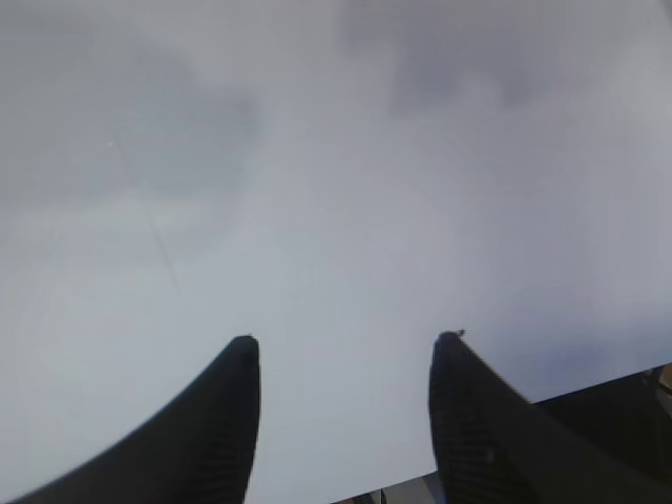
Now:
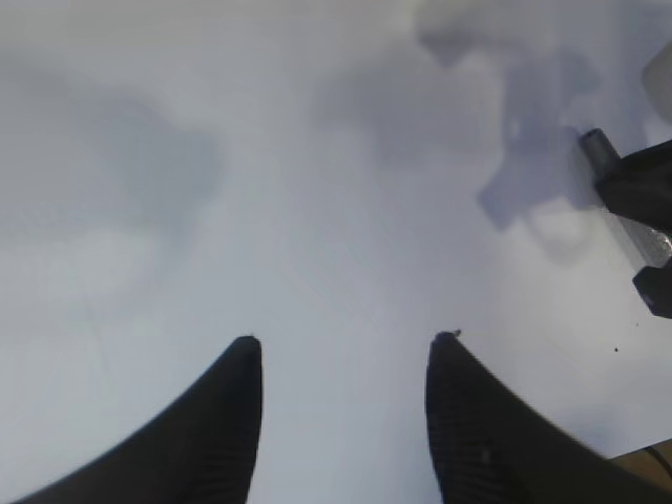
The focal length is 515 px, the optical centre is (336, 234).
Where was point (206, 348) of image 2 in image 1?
[266, 246]
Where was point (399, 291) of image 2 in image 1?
[466, 182]
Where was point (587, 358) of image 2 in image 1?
out of view
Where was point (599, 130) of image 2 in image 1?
out of view
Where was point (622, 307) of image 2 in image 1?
out of view
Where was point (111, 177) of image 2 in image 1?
[155, 68]
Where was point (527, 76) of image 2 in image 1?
out of view
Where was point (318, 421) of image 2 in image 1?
[383, 318]
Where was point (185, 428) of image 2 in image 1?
on the gripper
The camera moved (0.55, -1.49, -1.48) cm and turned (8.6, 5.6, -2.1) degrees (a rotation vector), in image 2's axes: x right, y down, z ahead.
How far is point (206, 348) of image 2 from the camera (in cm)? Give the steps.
Same point in image 1: (266, 246)
Lens distortion: small
Corrected for the turn = (266, 246) rotated by (-8.6, -5.6, 2.1) degrees = (211, 322)
Disparity in y = 322 - 348 = -26 px
Pixels from centre = 322 - 234 = 88 px
Depth = (focal length · move down - pixels from centre · move ahead) / disparity = (515 · (-1.49) - 88 · (-1.48)) / (-26) = (-767.35 - (-130.24)) / (-26) = -637.11 / (-26) = 24.5 cm
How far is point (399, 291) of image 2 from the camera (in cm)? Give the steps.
Same point in image 1: (466, 182)
Lens distortion: small
Corrected for the turn = (466, 182) rotated by (-8.6, -5.6, 2.1) degrees = (414, 264)
Disparity in y = 264 - 291 = -27 px
Pixels from centre = 264 - 234 = 30 px
Depth = (focal length · move down - pixels from centre · move ahead) / disparity = (515 · (-1.49) - 30 · (-1.48)) / (-27) = (-767.35 - (-44.4)) / (-27) = -722.95 / (-27) = 26.8 cm
